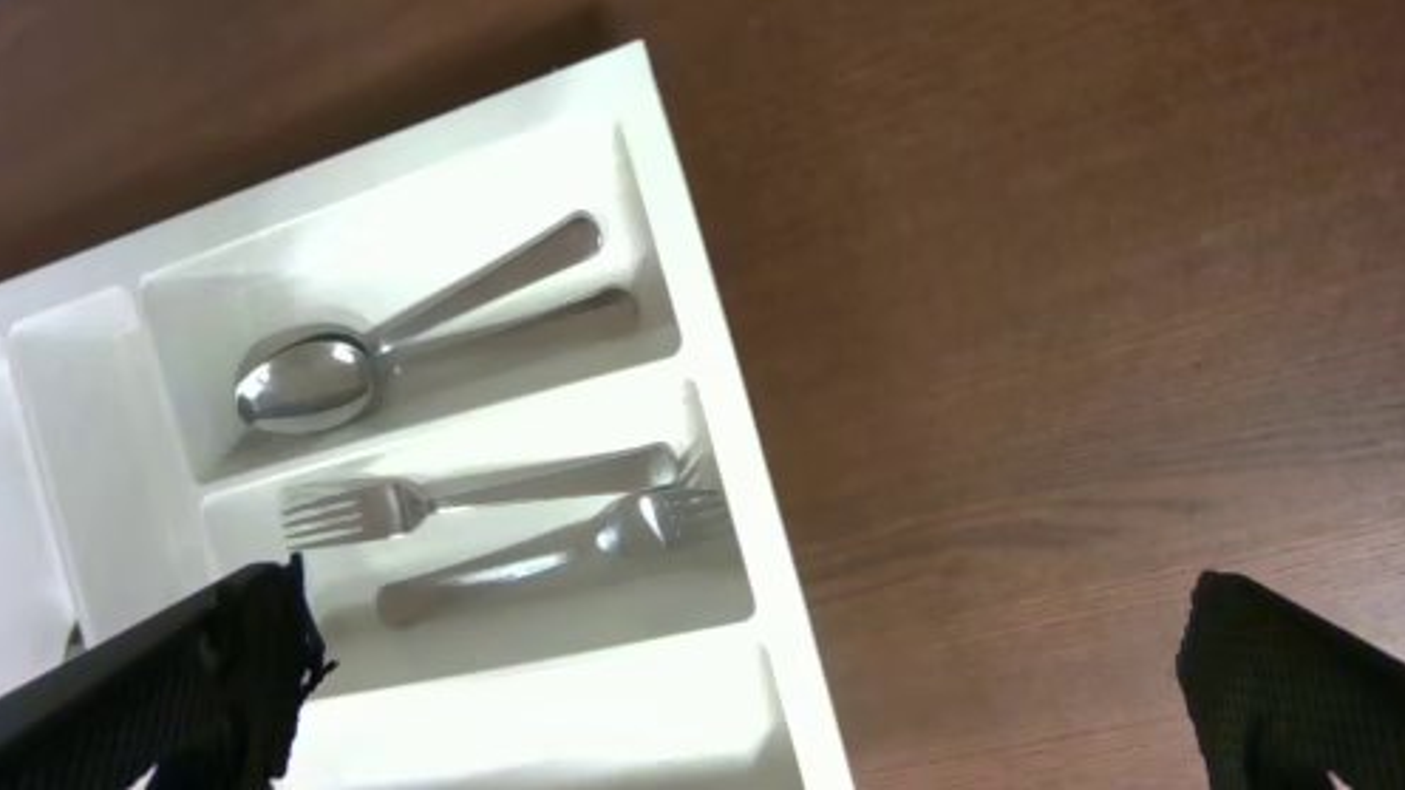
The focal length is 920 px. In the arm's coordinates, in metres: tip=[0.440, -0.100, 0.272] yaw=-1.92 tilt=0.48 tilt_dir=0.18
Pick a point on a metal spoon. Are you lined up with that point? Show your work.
Metal spoon: at (315, 366)
Spot straight below the gripper: (922, 352)
Gap right in the picture ≈ -0.269 m
Gap up in the picture ≈ -0.014 m
Picture right, in the arm's axes = (cos(yaw), sin(yaw)) = (cos(-1.92), sin(-1.92)) = (-0.342, -0.940)
Picture up, in the arm's axes = (-sin(yaw), cos(yaw)) = (0.940, -0.342)
Move = gap right × picture right + gap up × picture up = -0.269 × (-0.342, -0.940) + (-0.014) × (0.940, -0.342) = (0.079, 0.258) m
Goal = tip + move = (0.440, -0.100) + (0.079, 0.258) = (0.519, 0.158) m
Distance to move = √(0.079² + 0.258²) = 0.270 m
Lined up (within 0.02 m)? 0.270 ≥ 0.02, so no
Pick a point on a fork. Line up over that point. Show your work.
Fork: at (372, 511)
Spot straight below the gripper: (922, 352)
Gap right in the picture ≈ -0.248 m
Gap up in the picture ≈ -0.081 m
Picture right, in the arm's axes = (cos(yaw), sin(yaw)) = (cos(-1.92), sin(-1.92)) = (-0.342, -0.940)
Picture up, in the arm's axes = (-sin(yaw), cos(yaw)) = (0.940, -0.342)
Move = gap right × picture right + gap up × picture up = -0.248 × (-0.342, -0.940) + (-0.081) × (0.940, -0.342) = (0.009, 0.261) m
Goal = tip + move = (0.440, -0.100) + (0.009, 0.261) = (0.449, 0.161) m
Distance to move = √(0.009² + 0.261²) = 0.261 m
Lined up already (within 0.02 m)? 0.261 ≥ 0.02, so no
